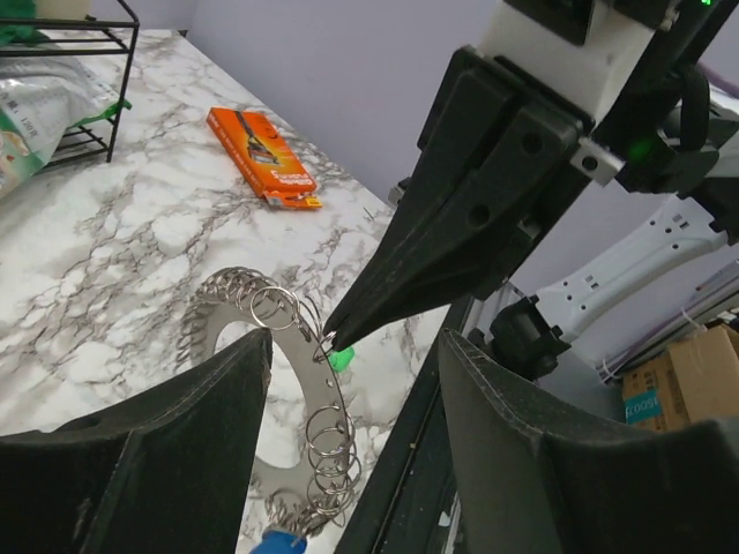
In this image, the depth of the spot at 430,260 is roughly 0.184 metres.
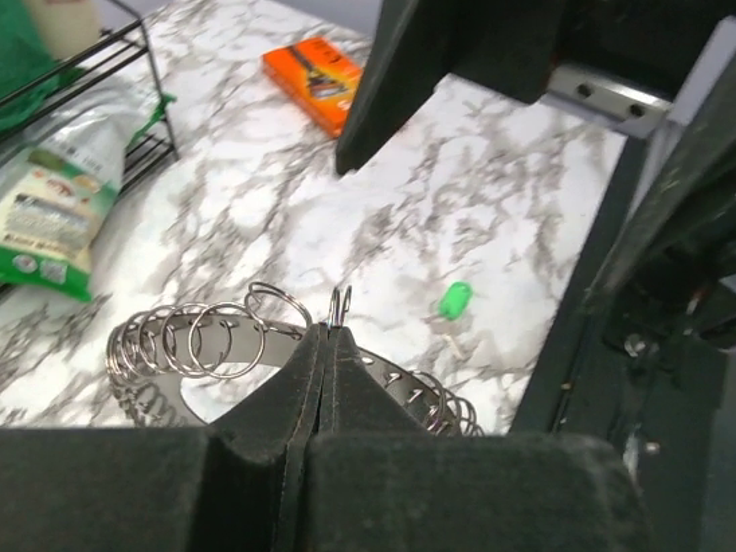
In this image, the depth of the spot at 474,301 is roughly 0.530 metres.
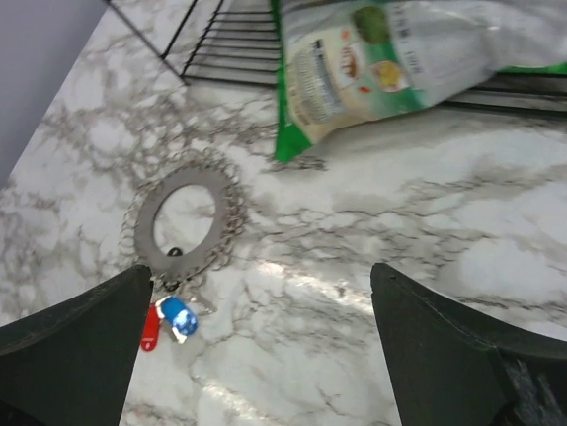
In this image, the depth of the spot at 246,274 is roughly 0.369 metres.
